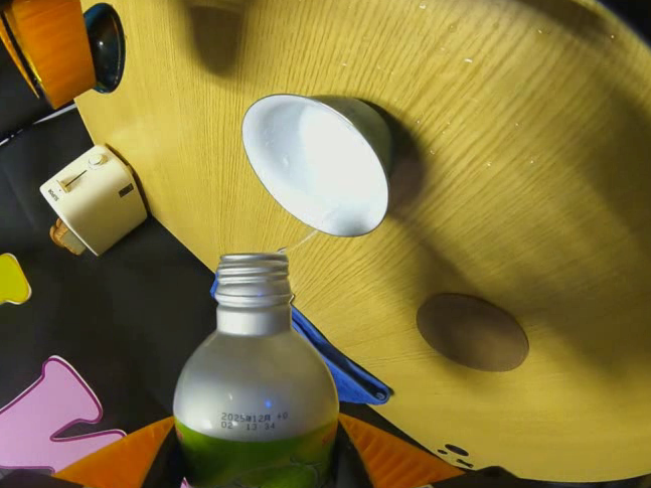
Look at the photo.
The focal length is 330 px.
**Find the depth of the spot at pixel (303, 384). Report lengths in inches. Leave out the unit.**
3

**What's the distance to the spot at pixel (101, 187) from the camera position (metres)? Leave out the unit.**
0.43

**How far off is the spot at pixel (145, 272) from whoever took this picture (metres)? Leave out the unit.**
0.52

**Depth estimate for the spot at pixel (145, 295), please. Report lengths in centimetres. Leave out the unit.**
49

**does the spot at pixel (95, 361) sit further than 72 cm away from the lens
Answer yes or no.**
no

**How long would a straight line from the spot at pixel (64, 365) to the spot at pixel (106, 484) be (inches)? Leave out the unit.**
19

